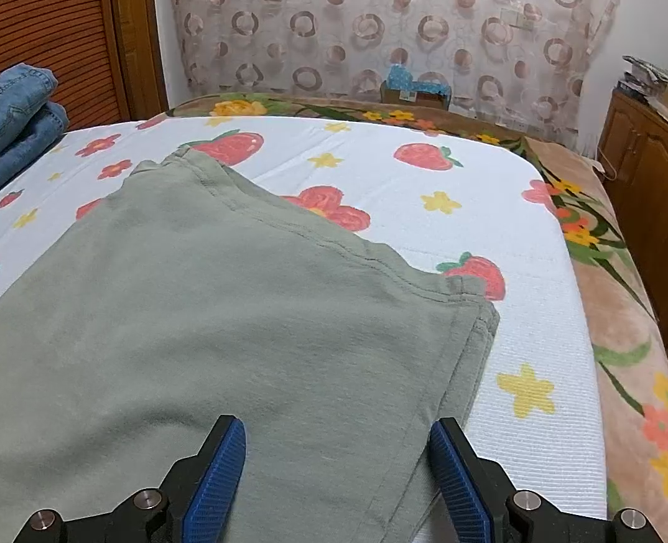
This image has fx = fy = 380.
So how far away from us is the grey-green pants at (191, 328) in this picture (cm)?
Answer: approx. 14.3 centimetres
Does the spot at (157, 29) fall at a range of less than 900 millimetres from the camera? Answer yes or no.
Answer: no
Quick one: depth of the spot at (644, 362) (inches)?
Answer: approx. 18.0 inches
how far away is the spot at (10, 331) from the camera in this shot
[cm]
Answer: approx. 13.7 centimetres
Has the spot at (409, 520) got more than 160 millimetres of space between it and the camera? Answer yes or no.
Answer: no
